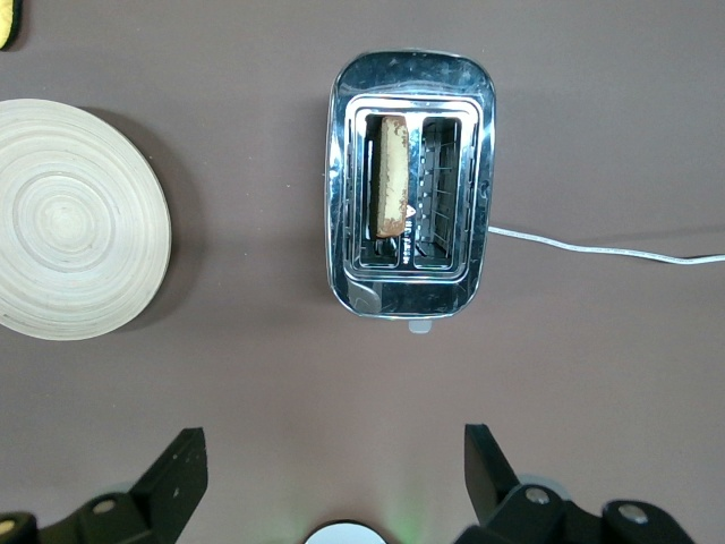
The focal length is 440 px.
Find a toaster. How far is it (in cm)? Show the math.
Location: (410, 234)
Opposite edges: (404, 318), (413, 50)
Apparent size = sqrt((413 - 404)^2 + (318 - 50)^2) = 268 px
Actual size ≈ 24.7 cm
Distance = focal length * actual size / apparent size = 440 * 24.7 / 268 = 40.6 cm
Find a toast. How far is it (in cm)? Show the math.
Location: (391, 190)
Opposite edges: (390, 236), (396, 116)
Apparent size = sqrt((396 - 390)^2 + (236 - 116)^2) = 120 px
Actual size ≈ 10.1 cm
Distance = focal length * actual size / apparent size = 440 * 10.1 / 120 = 37.0 cm
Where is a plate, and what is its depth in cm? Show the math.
Location: (74, 221)
Opposite edges: (86, 112), (86, 338)
Apparent size = 338 - 112 = 226 px
Actual size ≈ 28.6 cm
Distance = focal length * actual size / apparent size = 440 * 28.6 / 226 = 55.7 cm
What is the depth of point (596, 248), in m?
0.60
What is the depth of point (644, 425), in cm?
66.4
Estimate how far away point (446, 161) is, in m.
0.45
